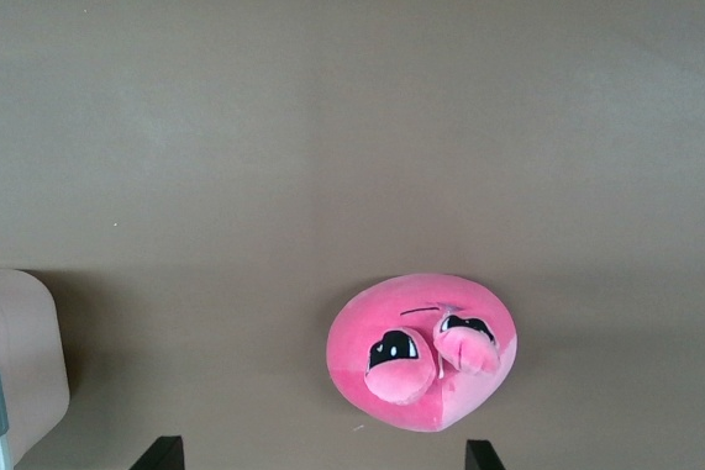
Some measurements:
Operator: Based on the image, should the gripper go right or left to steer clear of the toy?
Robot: left
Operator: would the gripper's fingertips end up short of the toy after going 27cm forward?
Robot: No.
